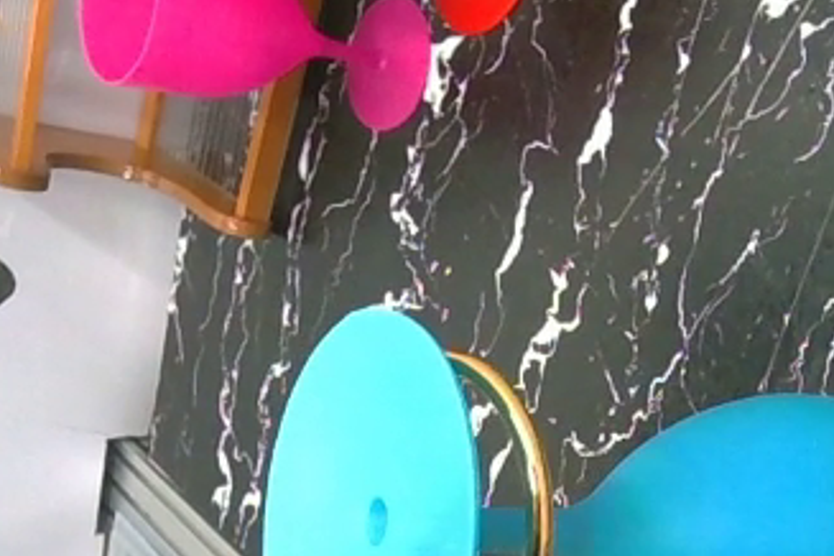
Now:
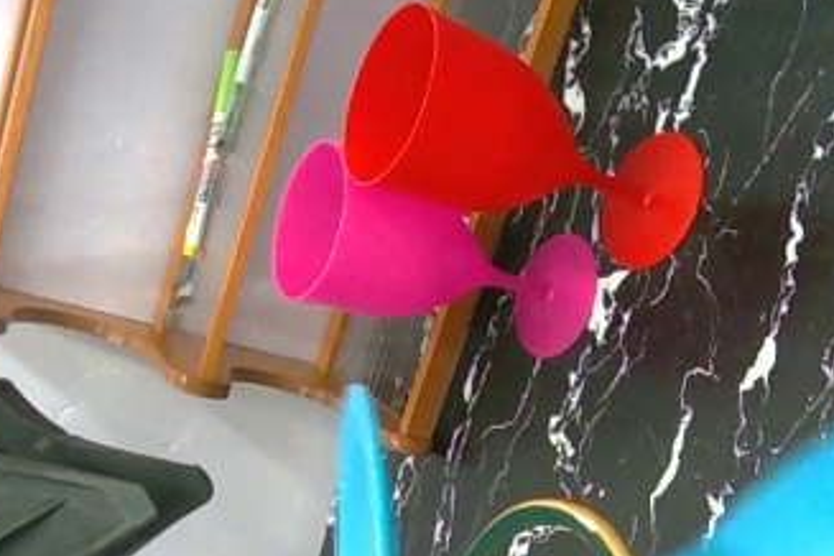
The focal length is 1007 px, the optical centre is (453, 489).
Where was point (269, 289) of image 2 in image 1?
[74, 60]
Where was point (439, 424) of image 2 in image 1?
[277, 204]
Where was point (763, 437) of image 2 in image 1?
[602, 211]
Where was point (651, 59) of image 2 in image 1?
out of view
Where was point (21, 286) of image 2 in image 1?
out of view
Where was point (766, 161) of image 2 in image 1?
out of view
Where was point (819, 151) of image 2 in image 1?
out of view
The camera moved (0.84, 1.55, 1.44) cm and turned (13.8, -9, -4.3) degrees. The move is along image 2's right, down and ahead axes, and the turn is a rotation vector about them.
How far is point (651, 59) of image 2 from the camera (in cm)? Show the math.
In image 1: out of view, so can't triangulate
Depth ≈ 55.4 cm
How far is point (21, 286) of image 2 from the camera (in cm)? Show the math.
In image 1: out of view, so can't triangulate
Depth ≈ 68.5 cm
